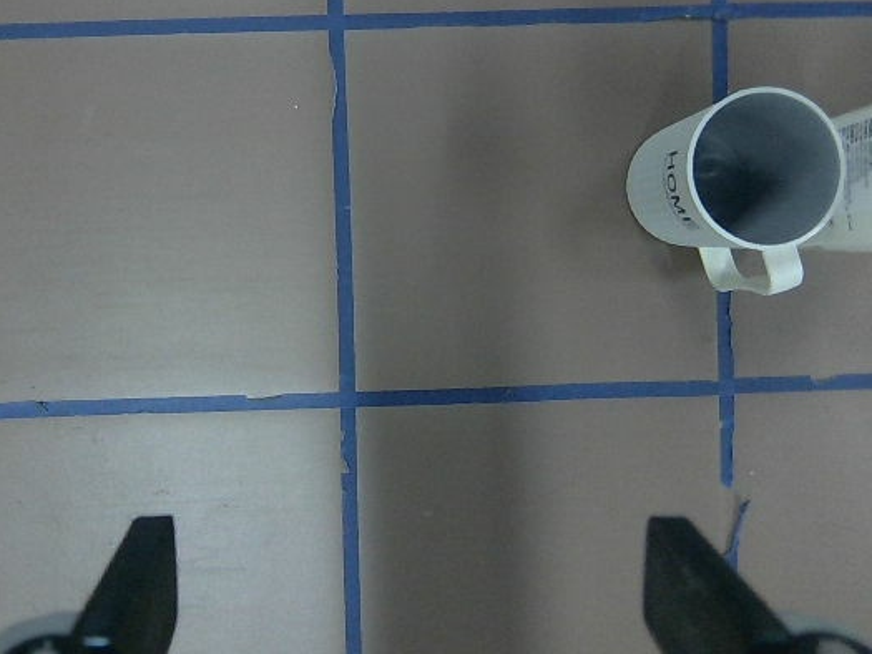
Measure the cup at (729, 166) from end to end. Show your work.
Actual span ≈ 8.8 cm
Opposite edges: (678, 122), (811, 235)
Span in the image = √((811 − 678)² + (235 − 122)²) = 175 px
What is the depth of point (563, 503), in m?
0.48
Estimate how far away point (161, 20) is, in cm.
48.1
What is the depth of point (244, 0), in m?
0.48
